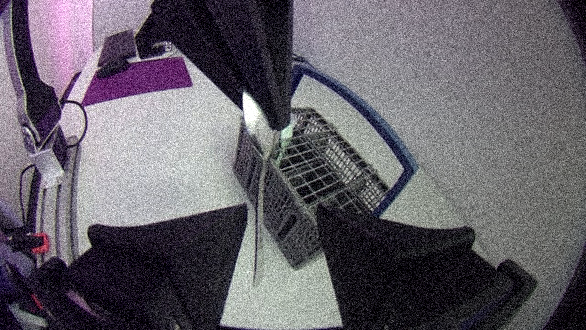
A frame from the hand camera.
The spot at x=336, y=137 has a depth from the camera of 0.334 metres.
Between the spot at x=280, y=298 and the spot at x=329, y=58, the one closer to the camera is the spot at x=280, y=298.
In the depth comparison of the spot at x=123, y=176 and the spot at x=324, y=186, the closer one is the spot at x=324, y=186.
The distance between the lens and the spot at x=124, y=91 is 0.435 metres.
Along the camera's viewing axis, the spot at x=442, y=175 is 0.549 metres out.
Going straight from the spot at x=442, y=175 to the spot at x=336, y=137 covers 0.504 metres.
